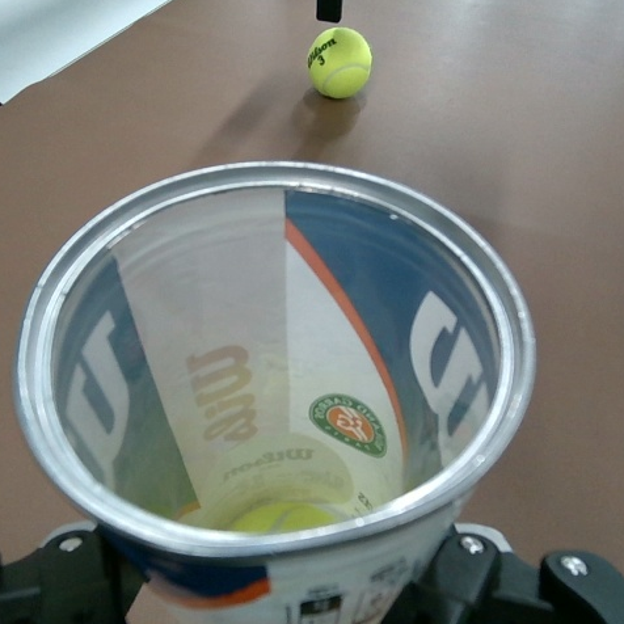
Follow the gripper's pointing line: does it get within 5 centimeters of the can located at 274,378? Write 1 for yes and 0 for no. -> 1
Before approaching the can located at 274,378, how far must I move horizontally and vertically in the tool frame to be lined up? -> The gripper should go 0.2 inches to the left and 1.5 inches up.
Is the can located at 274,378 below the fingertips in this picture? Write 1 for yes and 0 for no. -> 0.
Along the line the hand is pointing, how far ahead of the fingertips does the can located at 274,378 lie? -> 0.8 inches in the pointing direction.
